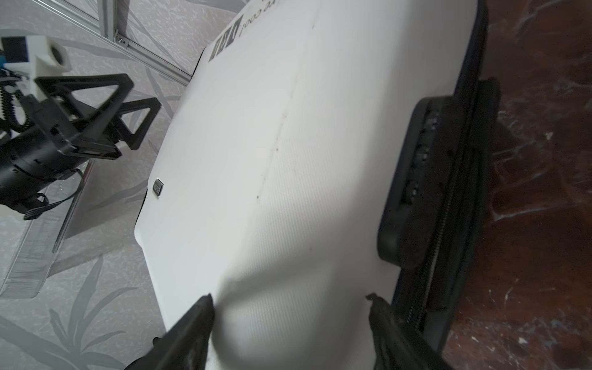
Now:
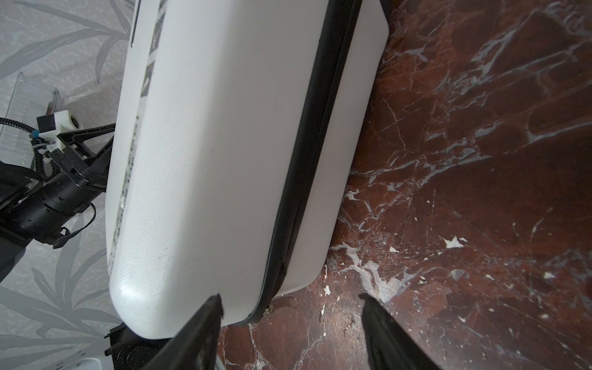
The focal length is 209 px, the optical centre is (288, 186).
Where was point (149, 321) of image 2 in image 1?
moved
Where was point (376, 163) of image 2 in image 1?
hidden
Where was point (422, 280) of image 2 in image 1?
hidden
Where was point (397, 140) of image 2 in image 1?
hidden
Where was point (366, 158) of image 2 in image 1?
hidden
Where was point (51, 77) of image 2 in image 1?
hidden
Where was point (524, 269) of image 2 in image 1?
[501, 333]
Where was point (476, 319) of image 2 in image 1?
out of view
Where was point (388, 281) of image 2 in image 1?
hidden
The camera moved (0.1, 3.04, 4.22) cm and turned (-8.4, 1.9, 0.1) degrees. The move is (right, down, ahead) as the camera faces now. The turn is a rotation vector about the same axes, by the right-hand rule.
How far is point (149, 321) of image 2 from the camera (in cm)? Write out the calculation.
Match in image 1: it moved, so can't triangulate
Estimated depth ≈ 12.0 cm
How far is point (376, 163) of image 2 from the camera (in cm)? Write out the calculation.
Match in image 1: hidden, so can't triangulate
Estimated depth ≈ 23.8 cm
